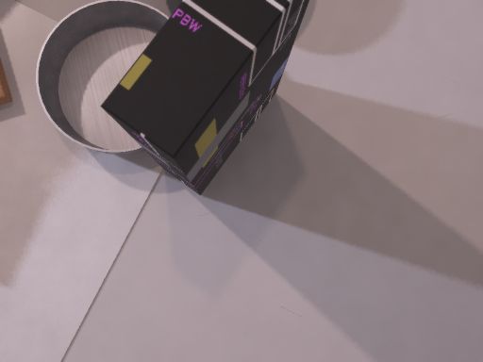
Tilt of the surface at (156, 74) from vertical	90 deg
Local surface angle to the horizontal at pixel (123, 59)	0 deg
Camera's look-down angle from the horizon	84 deg
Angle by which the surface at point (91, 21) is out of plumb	10 deg
